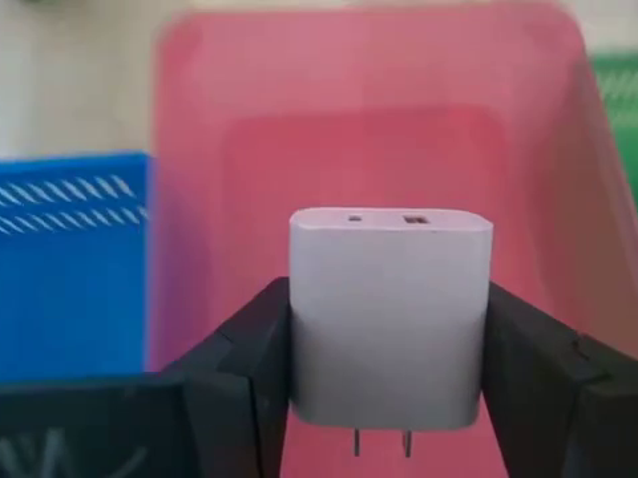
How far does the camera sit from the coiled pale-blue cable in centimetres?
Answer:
There isn't a coiled pale-blue cable in this view.
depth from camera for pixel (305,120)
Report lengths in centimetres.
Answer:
24.4 cm
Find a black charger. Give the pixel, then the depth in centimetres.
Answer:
I don't see the black charger anywhere in the frame.
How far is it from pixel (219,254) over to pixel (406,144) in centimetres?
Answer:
11.8 cm
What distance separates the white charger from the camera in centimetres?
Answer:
8.4 cm
